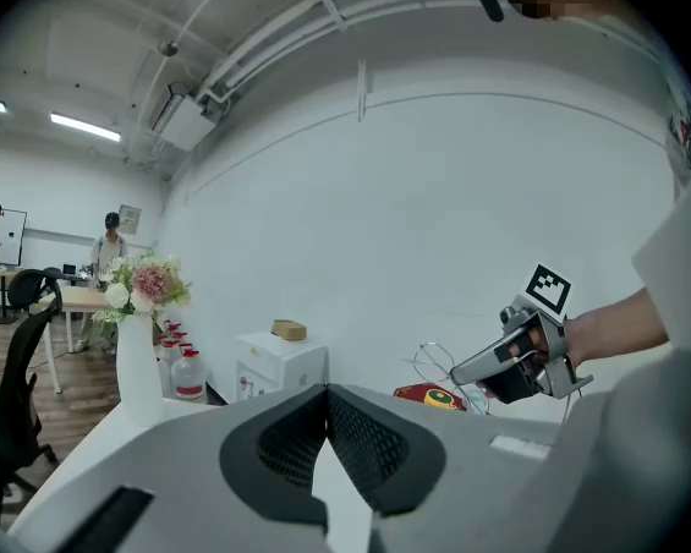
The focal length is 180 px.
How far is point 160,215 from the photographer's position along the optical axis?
304.3cm

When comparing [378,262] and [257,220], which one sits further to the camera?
[257,220]

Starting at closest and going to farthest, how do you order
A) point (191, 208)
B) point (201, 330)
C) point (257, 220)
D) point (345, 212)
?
1. point (345, 212)
2. point (257, 220)
3. point (201, 330)
4. point (191, 208)

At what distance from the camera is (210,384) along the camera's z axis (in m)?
1.246

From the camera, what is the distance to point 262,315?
1052 millimetres

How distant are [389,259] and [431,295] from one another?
0.220m

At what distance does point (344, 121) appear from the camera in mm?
999

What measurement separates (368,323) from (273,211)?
3.073 feet

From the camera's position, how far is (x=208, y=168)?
1.918 meters

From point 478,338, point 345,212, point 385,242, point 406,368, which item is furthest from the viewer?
point 345,212

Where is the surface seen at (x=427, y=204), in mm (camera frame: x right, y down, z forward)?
(346, -303, 736)

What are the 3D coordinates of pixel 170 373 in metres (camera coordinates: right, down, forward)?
(-1.277, 0.701, 0.902)

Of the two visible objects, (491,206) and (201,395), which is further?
(201,395)

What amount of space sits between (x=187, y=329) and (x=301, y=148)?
211.1cm

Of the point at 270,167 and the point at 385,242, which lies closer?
the point at 385,242

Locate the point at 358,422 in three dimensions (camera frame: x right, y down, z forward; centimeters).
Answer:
(0.7, 6.5, 6.9)

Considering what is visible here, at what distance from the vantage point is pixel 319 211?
96.9 centimetres

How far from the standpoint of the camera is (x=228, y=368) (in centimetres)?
115.6

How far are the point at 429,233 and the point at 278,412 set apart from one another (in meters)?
0.787

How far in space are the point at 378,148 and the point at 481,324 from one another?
93.3 centimetres

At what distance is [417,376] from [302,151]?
1442 millimetres

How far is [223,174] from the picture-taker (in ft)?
5.374

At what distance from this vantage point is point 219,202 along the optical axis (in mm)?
1561
